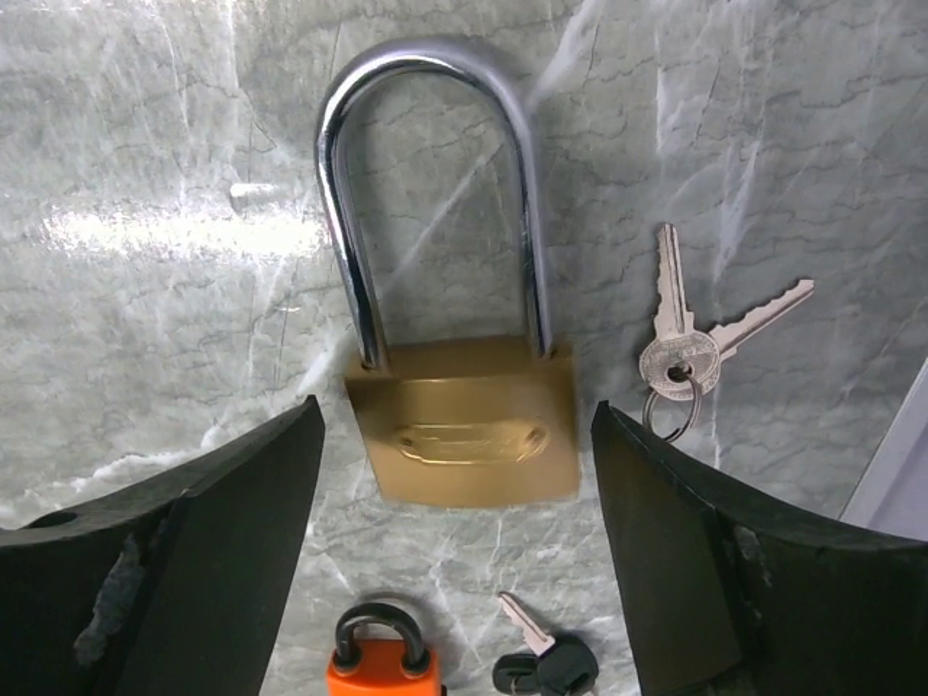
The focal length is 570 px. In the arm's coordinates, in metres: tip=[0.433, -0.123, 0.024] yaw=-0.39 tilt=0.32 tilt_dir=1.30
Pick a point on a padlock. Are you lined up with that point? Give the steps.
Padlock: at (466, 419)
Where the gripper would land: (454, 415)
Error right in the picture ≈ 0.003 m
Error up in the picture ≈ 0.005 m
Picture right, in the arm's axes = (cos(yaw), sin(yaw)) = (cos(-0.39), sin(-0.39)) = (0.925, -0.380)
Picture up, in the arm's axes = (-sin(yaw), cos(yaw)) = (0.380, 0.925)
Move = error right * picture right + error up * picture up = 0.003 * (0.925, -0.380) + 0.005 * (0.380, 0.925) = (0.005, 0.003) m
New position = tip + move = (0.433, -0.123) + (0.005, 0.003) = (0.438, -0.120) m
Distance to move = sqrt(0.005^2 + 0.003^2) = 0.006 m
Lined up (within 0.02 m)? 0.006 < 0.02, so yes
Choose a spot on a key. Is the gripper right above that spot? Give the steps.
Key: at (732, 334)
Where the gripper would land: (454, 415)
Error right in the picture ≈ 0.069 m
Error up in the picture ≈ 0.022 m
Picture right, in the arm's axes = (cos(yaw), sin(yaw)) = (cos(-0.39), sin(-0.39)) = (0.925, -0.380)
Picture up, in the arm's axes = (-sin(yaw), cos(yaw)) = (0.380, 0.925)
Move = error right * picture right + error up * picture up = 0.069 * (0.925, -0.380) + 0.022 * (0.380, 0.925) = (0.072, -0.006) m
New position = tip + move = (0.433, -0.123) + (0.072, -0.006) = (0.505, -0.129) m
Distance to move = sqrt(0.072^2 + (-0.006)^2) = 0.072 m
Lined up (within 0.02 m)? 0.072 >= 0.02, so no
